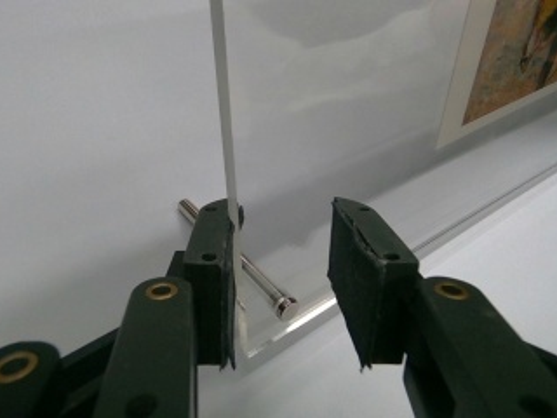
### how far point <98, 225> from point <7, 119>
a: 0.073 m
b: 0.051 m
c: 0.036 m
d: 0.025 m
a

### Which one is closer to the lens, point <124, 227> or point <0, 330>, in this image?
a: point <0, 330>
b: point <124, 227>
a

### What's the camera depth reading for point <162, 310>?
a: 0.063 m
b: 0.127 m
a

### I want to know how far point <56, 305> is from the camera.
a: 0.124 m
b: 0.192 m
a

